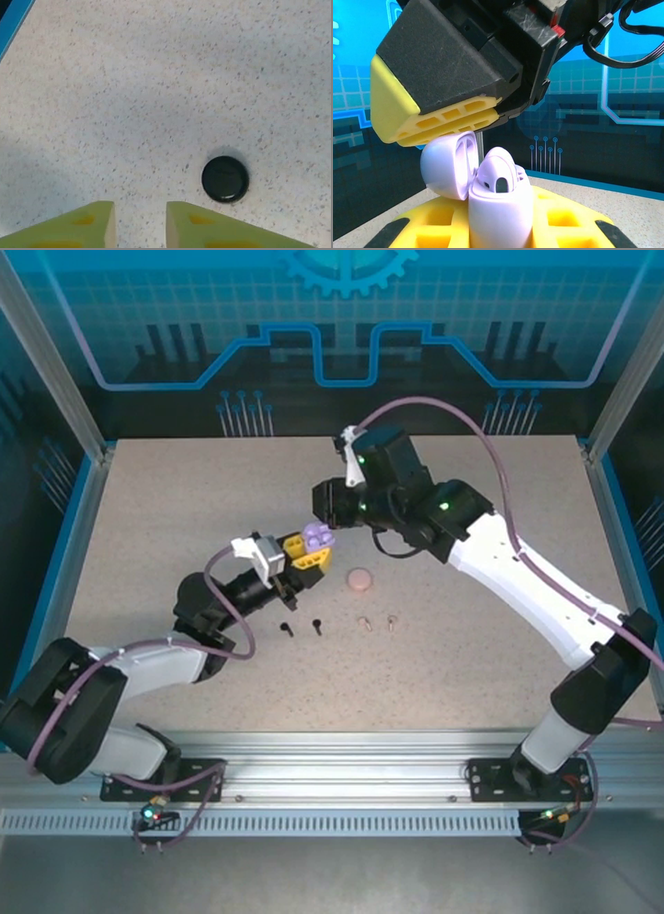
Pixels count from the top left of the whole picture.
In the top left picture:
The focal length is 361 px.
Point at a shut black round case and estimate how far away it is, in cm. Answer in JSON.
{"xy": [225, 179], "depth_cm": 36.9}
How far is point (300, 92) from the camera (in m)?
0.388
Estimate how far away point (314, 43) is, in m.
0.402
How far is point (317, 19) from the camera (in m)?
0.412
